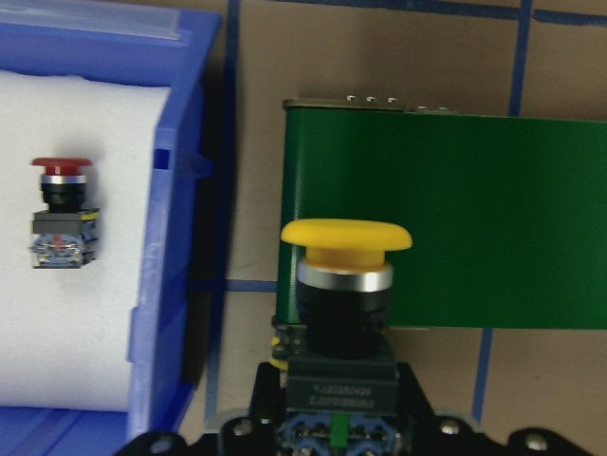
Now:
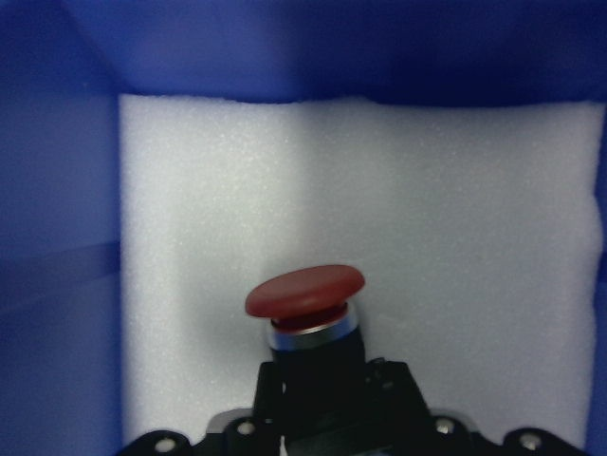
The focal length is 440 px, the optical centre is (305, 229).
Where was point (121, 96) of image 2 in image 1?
out of view
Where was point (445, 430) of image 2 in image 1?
on the gripper
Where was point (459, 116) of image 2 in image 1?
[125, 88]
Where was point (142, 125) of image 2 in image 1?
out of view
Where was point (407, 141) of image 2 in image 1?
[99, 98]
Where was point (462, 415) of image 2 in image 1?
on the gripper
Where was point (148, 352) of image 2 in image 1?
out of view
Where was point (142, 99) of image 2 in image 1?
out of view
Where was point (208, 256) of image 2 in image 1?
out of view
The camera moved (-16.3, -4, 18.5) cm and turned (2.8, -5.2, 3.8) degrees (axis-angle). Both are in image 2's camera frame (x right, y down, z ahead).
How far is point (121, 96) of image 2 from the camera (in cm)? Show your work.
In image 1: out of view, so can't triangulate
Depth ≈ 15.7 cm
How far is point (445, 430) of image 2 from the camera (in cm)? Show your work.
In image 1: it moves with the camera, so can't triangulate
Depth ≈ 11.9 cm
